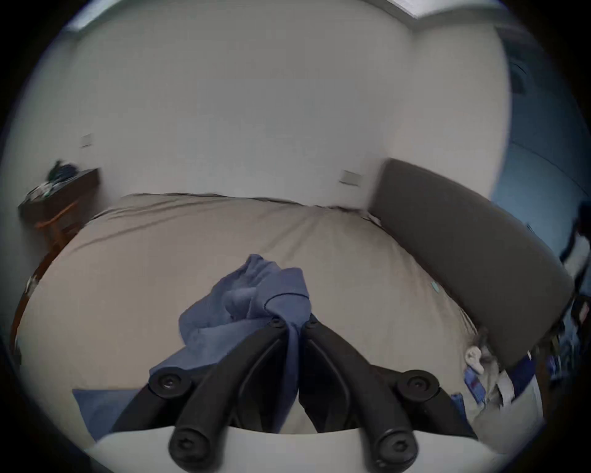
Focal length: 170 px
Question: The surface at (166, 176) — depth? I need it in inches. Return JSON.
Answer: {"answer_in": 36.2}

Question: How far off is the surface at (267, 203) from whoever took this picture? I need it in inches. Return JSON.
Answer: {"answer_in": 44.3}

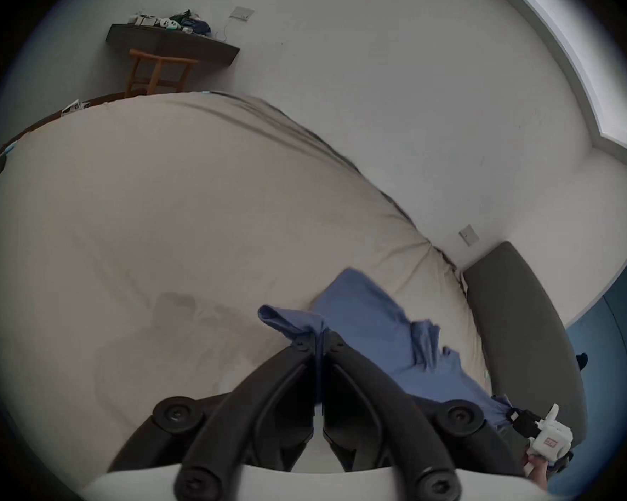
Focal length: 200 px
Question: The surface at (167, 131) — depth? I need it in inches. Return JSON.
Answer: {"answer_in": 14.7}

Question: How far off is the surface at (193, 289) from whoever took this picture? I need it in inches. Return JSON.
Answer: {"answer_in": 9.5}

